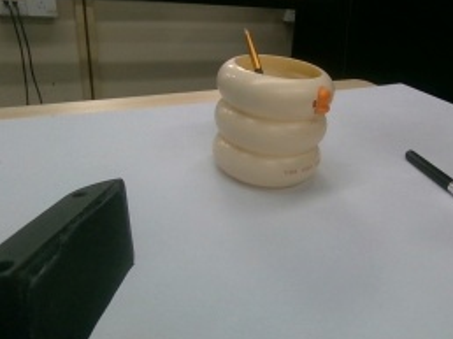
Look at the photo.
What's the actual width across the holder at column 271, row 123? 0.094 meters.
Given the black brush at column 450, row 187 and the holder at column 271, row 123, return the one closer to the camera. The holder.
